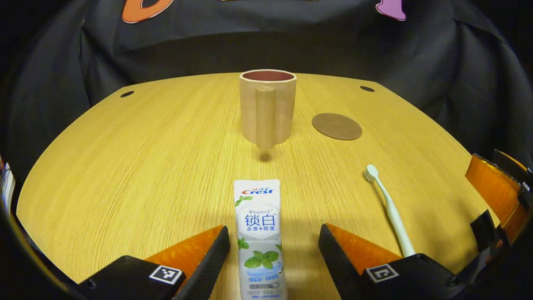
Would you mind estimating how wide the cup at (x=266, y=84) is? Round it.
~7 cm
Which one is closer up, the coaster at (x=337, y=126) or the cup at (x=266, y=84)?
the cup
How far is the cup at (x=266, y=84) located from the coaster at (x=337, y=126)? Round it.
~17 cm
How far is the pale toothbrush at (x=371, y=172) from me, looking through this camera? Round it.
~21 cm
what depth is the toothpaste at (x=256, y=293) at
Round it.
~10 cm
